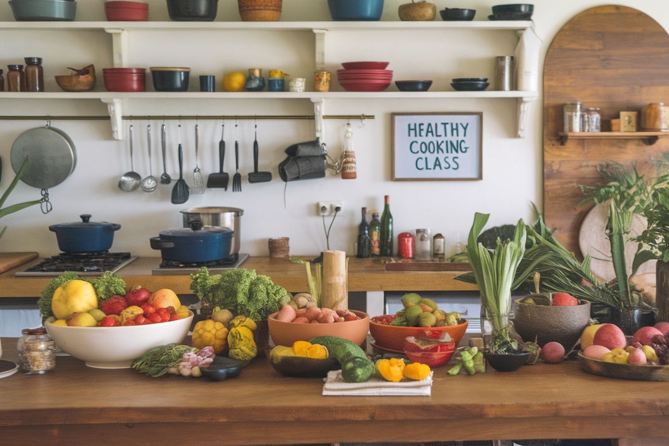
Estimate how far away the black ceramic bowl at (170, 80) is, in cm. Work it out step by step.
Edges: (152, 78), (189, 78)
Actual size ≈ 19.7 cm
Size in pixels = 189 − 152 = 37 px
Focal length ≈ 710 px
Depth = focal length × actual size / size in pixels = 710 × 19.7 / 37 = 378.0 cm
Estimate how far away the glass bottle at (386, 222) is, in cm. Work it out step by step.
Edges: (386, 195), (386, 256)
Actual size ≈ 35.3 cm
Size in pixels = 256 − 195 = 61 px
Depth = focal length × actual size / size in pixels = 710 × 35.3 / 61 = 410.9 cm
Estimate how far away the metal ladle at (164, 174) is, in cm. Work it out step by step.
Edges: (164, 124), (164, 184)
Actual size ≈ 34.4 cm
Size in pixels = 184 − 124 = 60 px
Depth = focal length × actual size / size in pixels = 710 × 34.4 / 60 = 407.1 cm
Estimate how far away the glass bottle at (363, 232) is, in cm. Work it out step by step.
Edges: (364, 207), (363, 257)
Actual size ≈ 28.9 cm
Size in pixels = √((364 − 363)² + (257 − 207)²) = 50 px
Depth = focal length × actual size / size in pixels = 710 × 28.9 / 50 = 410.4 cm
